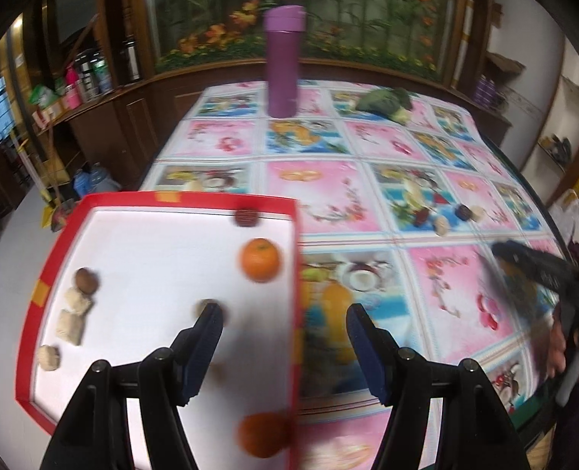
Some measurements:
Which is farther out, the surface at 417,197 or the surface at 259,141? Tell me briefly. Probably the surface at 259,141.
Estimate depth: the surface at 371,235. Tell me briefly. Estimated at 23.2 cm.
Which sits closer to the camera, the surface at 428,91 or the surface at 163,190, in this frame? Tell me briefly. the surface at 163,190
